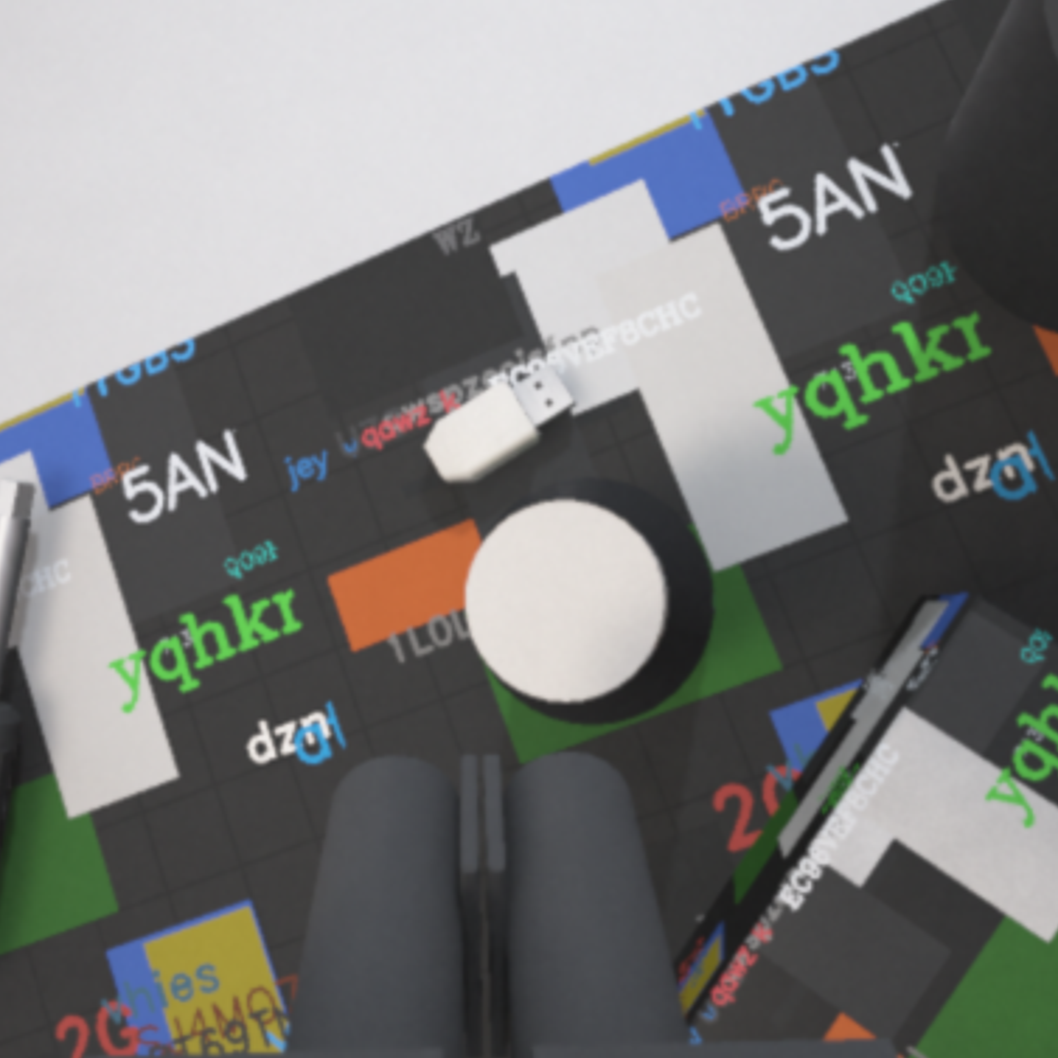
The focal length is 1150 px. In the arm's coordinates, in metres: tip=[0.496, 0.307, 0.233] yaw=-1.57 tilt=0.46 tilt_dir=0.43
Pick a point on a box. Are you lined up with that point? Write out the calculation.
Box: at (1053, 913)
Where the gripper would land: (617, 702)
Error right in the image ~ 0.081 m
Error up in the image ~ -0.032 m
Image right, in the arm's axes = (cos(yaw), sin(yaw)) = (cos(-1.57), sin(-1.57)) = (0.001, -1.000)
Image up, in the arm's axes = (-sin(yaw), cos(yaw)) = (1.000, 0.001)
Move = error right * image right + error up * image up = 0.081 * (0.001, -1.000) + (-0.032) * (1.000, 0.001) = (-0.032, -0.081) m
New position = tip + move = (0.496, 0.307) + (-0.032, -0.081) = (0.464, 0.226) m
Distance to move = sqrt((-0.032)**2 + (-0.081)**2) = 0.087 m
Lined up (within 0.02 m)? 0.087 >= 0.02, so no
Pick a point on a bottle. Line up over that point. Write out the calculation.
Bottle: at (590, 601)
Where the gripper would land: (617, 702)
Error right in the image ~ 0.007 m, after correcting for the viewing angle (in raw pixels, the point is left of the landing spot)
Error up in the image ~ 0.024 m
Image right, in the arm's axes = (cos(yaw), sin(yaw)) = (cos(-1.57), sin(-1.57)) = (0.001, -1.000)
Image up, in the arm's axes = (-sin(yaw), cos(yaw)) = (1.000, 0.001)
Move = error right * image right + error up * image up = 0.007 * (0.001, -1.000) + 0.024 * (1.000, 0.001) = (0.024, -0.007) m
New position = tip + move = (0.496, 0.307) + (0.024, -0.007) = (0.520, 0.300) m
Distance to move = sqrt(0.024**2 + (-0.007)**2) = 0.025 m
Lined up already (within 0.02 m)? 0.025 >= 0.02, so no
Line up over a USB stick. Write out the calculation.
USB stick: at (498, 425)
Where the gripper would land: (617, 702)
Error right in the image ~ -0.026 m
Error up in the image ~ 0.069 m
Image right, in the arm's axes = (cos(yaw), sin(yaw)) = (cos(-1.57), sin(-1.57)) = (0.001, -1.000)
Image up, in the arm's axes = (-sin(yaw), cos(yaw)) = (1.000, 0.001)
Move = error right * image right + error up * image up = -0.026 * (0.001, -1.000) + 0.069 * (1.000, 0.001) = (0.069, 0.026) m
New position = tip + move = (0.496, 0.307) + (0.069, 0.026) = (0.565, 0.333) m
Distance to move = sqrt(0.069**2 + 0.026**2) = 0.074 m
Lined up already (within 0.02 m)? 0.074 >= 0.02, so no
